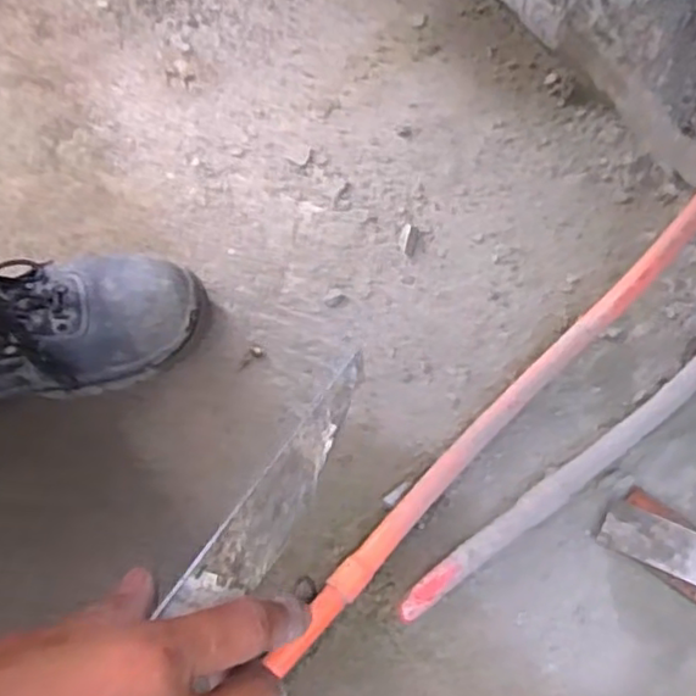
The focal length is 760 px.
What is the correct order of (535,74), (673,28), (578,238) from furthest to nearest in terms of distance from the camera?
(535,74)
(578,238)
(673,28)

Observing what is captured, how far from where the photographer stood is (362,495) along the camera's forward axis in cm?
62.5

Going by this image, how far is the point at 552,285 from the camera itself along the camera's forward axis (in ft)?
2.263

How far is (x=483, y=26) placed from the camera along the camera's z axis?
0.842 metres

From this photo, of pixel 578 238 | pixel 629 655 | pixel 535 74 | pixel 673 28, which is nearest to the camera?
pixel 629 655

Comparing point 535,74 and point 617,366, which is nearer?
point 617,366

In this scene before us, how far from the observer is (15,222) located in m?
0.791

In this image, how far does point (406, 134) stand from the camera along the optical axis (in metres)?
0.787

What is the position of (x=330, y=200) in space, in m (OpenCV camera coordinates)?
(-0.012, -0.138, 0.762)

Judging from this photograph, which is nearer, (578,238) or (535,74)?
(578,238)

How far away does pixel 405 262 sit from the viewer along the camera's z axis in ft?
2.360

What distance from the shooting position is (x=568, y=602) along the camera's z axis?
56.1 cm

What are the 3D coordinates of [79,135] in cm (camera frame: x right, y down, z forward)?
(-26.0, -20.6, 82.9)

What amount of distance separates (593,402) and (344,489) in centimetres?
22.4

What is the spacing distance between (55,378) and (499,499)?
37.1 cm

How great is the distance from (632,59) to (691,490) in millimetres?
394

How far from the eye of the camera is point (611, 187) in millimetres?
732

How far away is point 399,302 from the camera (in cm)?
70.0

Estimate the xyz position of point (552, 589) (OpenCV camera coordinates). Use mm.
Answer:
(161, 189, 567)

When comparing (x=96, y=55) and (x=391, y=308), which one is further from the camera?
(x=96, y=55)

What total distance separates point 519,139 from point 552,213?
93 millimetres

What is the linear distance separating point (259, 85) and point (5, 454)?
0.438 metres

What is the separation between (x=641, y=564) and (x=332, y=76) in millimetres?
574
